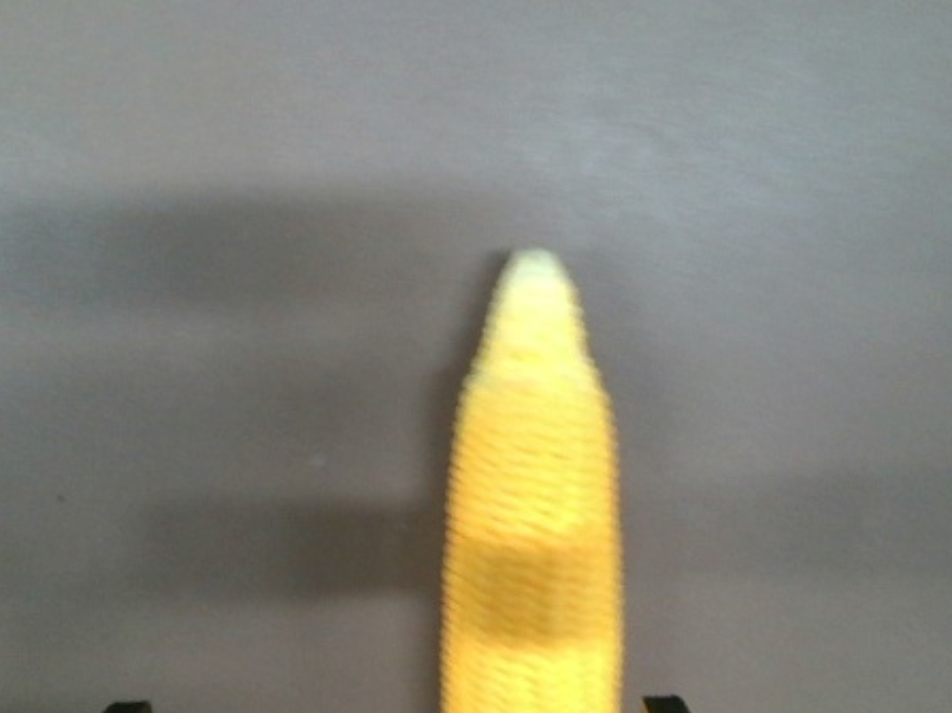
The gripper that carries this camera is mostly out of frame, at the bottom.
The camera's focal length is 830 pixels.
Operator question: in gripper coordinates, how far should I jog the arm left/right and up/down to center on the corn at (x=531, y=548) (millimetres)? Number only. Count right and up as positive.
[30, 22]
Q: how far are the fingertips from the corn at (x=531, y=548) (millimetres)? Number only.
55
